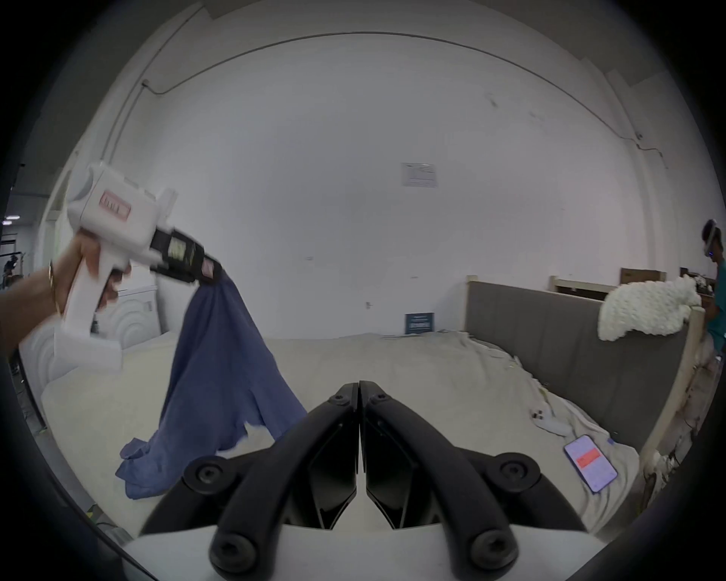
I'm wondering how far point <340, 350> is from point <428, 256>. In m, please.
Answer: Close to 0.737m.
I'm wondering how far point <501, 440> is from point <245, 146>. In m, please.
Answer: Close to 1.907m.
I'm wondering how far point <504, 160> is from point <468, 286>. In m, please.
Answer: Close to 1.003m.
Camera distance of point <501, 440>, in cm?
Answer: Approximately 34.8cm.
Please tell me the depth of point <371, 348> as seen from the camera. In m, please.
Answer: It's roughly 1.009m from the lens.
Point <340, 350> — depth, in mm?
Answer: Its depth is about 1004mm.
